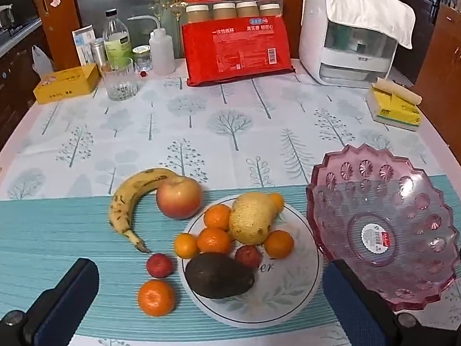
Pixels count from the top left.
How long is the avocado in actual size in inches? Roughly is fine. Just the number.
Answer: 3
The banana and the avocado: which is further from the camera?
Answer: banana
What's the distance to the red pack from the camera position in inches? Roughly is fine. Just the number.
Answer: 23
Does the apple at (178, 196) surpass 2 inches in width? (Y/N)
Answer: Y.
How far are the small red fruit at (159, 267) and the red pack at (229, 48) from each other in inches? Roughly is fine. Just the number.
Answer: 20
Can you tell how far the apple at (178, 196) is from the camera in inches? Roughly is fine. Just the number.
Answer: 14
